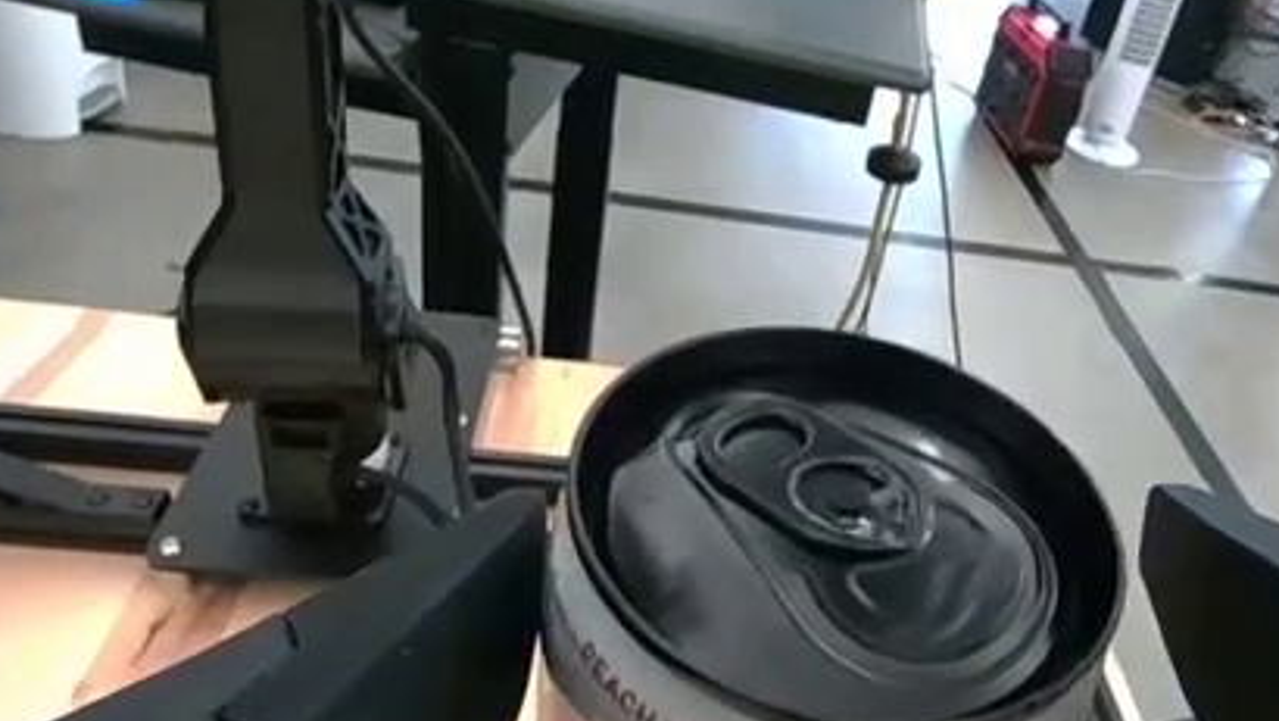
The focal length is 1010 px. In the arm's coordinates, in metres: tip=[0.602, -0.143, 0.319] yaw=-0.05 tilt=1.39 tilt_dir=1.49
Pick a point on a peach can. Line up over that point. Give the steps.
Peach can: pixel (818, 625)
Spot straight below the gripper: (859, 521)
Error right in the image: about -0.006 m
Error up in the image: about -0.020 m
Image right, in the arm's axes = (cos(yaw), sin(yaw)) = (cos(-0.05), sin(-0.05)) = (0.999, -0.050)
Image up, in the arm's axes = (-sin(yaw), cos(yaw)) = (0.050, 0.999)
Move = error right * image right + error up * image up = -0.006 * (0.999, -0.050) + (-0.020) * (0.050, 0.999) = (-0.007, -0.020) m
Target = tip + move = (0.602, -0.143) + (-0.007, -0.020) = (0.595, -0.163) m
Length of the move = sqrt((-0.007)^2 + (-0.020)^2) = 0.021 m
Lined up before the move (within 0.02 m)? 0.021 >= 0.02, so no
